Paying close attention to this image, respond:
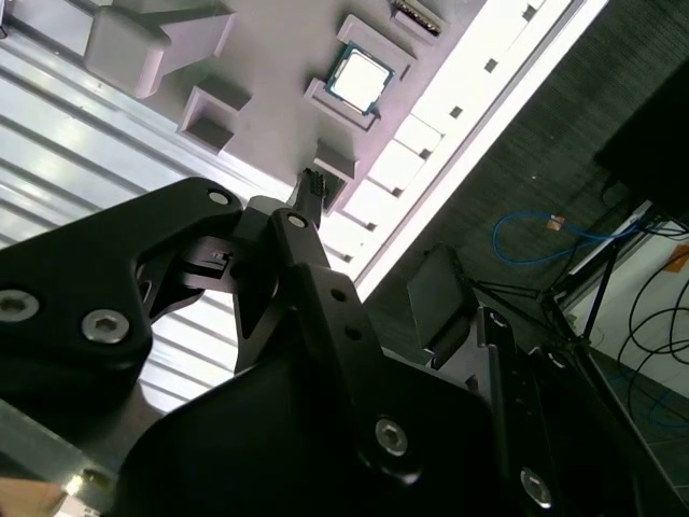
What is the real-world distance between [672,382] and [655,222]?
2.396ft

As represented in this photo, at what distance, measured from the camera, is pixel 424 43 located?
29.9 cm

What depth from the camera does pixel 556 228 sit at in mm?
1328

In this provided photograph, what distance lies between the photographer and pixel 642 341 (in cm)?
138.6

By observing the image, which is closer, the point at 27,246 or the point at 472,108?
the point at 27,246

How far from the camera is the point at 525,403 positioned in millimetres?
89

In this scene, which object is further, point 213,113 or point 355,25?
point 213,113

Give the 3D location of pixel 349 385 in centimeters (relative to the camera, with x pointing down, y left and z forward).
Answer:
(2.1, -0.1, 7.0)

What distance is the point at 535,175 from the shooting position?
124.0 centimetres

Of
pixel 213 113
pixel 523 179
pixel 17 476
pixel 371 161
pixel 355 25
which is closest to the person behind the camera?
pixel 17 476

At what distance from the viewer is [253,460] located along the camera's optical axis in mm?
61

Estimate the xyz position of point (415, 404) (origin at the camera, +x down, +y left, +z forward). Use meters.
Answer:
(0.028, -0.013, 0.079)

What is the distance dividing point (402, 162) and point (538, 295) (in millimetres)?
1136

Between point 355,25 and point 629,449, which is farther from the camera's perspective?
point 355,25

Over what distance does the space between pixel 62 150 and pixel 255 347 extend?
35.1 cm

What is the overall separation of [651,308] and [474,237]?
0.589 meters

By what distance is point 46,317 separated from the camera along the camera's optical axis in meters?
0.061

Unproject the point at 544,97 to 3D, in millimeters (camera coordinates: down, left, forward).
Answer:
(-419, -535, 1126)

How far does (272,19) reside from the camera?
295mm

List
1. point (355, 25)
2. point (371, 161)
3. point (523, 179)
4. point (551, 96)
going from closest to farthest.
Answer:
1. point (355, 25)
2. point (371, 161)
3. point (551, 96)
4. point (523, 179)

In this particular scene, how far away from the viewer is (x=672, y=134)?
1081 millimetres

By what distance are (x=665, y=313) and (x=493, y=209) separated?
0.639m

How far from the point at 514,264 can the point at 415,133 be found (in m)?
1.184
